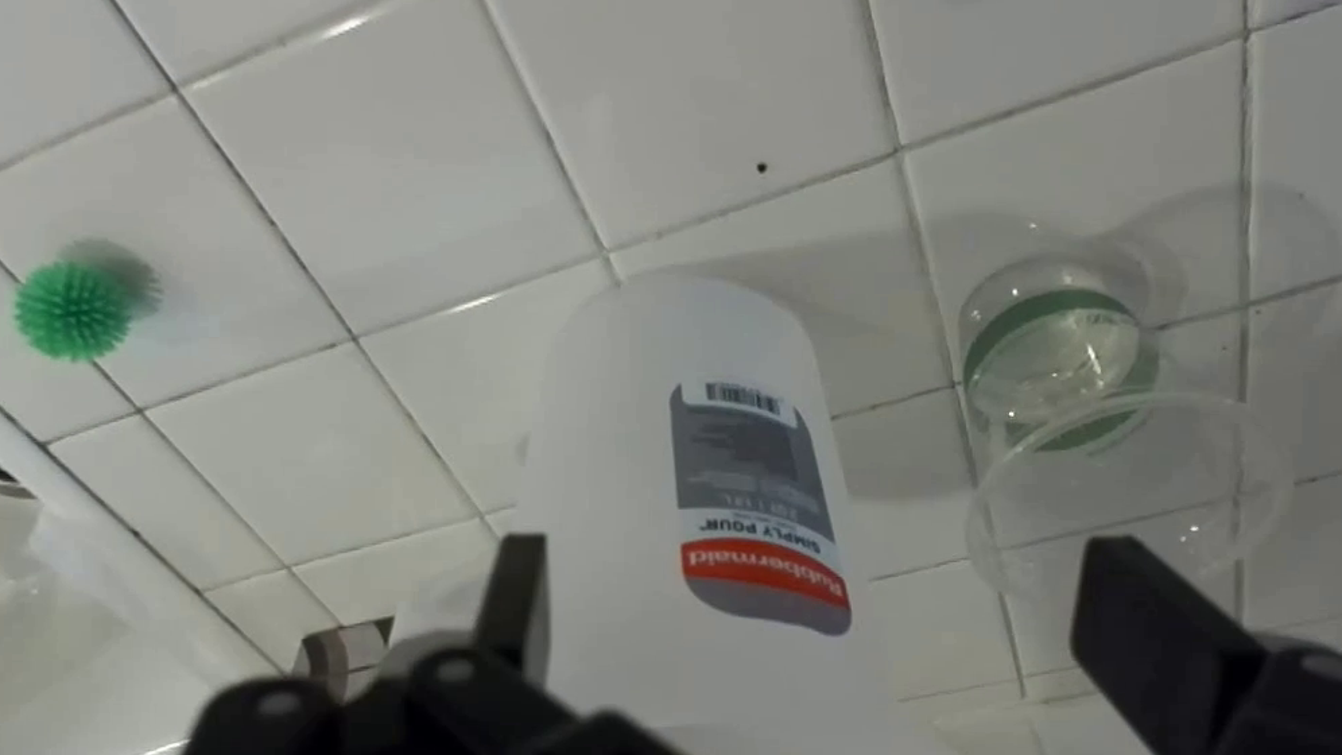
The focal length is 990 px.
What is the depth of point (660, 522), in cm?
26.2
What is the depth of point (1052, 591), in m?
0.496
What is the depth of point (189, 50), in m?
0.324
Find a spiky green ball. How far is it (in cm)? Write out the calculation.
Location: (74, 298)
Edge pixels: (67, 358), (79, 263)
Size in pixels = √((79 − 67)² + (358 − 263)²) = 96 px
Actual size ≈ 3.5 cm
Depth = focal length × actual size ÷ size in pixels = 990 × 3.5 ÷ 96 = 36.1 cm
